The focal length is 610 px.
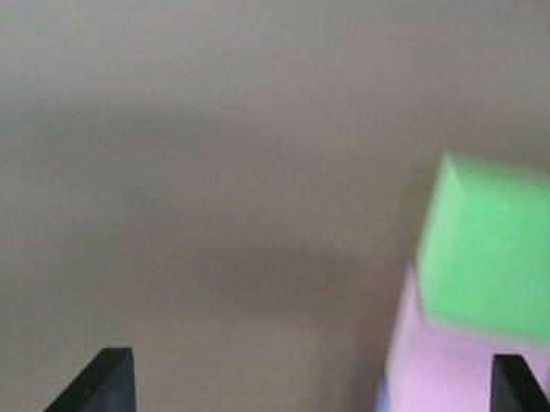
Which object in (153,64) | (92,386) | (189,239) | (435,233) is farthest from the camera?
(189,239)

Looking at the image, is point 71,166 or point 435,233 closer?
point 435,233

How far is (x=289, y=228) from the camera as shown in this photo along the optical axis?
31.0 cm

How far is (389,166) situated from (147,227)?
5.06 inches

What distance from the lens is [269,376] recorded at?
33.5cm

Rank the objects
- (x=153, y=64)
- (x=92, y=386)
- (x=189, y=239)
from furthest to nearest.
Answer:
(x=189, y=239), (x=153, y=64), (x=92, y=386)

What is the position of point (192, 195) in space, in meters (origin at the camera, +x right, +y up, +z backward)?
(-0.041, 0.006, -0.315)

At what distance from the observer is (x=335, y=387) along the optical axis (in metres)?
0.329

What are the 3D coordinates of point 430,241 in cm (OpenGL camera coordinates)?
(7.2, -1.6, -27.7)

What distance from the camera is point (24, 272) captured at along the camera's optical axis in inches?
13.56

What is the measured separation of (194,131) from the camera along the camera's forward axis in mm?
306

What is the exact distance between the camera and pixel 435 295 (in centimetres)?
24.6

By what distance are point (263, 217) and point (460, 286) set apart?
11.0 cm

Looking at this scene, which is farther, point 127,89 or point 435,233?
point 127,89

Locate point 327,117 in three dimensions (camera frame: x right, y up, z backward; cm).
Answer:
(2.6, 4.3, -29.1)

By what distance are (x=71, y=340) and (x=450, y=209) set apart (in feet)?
0.724

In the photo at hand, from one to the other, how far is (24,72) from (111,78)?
45mm

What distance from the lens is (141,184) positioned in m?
0.319

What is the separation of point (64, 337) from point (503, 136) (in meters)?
0.255

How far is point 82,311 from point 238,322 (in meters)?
0.085

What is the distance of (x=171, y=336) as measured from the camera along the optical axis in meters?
0.339

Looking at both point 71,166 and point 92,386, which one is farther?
point 71,166

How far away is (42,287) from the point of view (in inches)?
13.57
